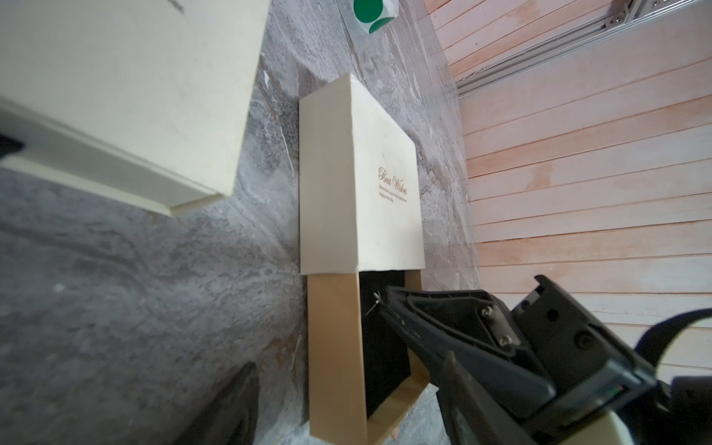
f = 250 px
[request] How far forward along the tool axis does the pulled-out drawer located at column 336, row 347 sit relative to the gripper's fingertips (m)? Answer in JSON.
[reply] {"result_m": 0.014}
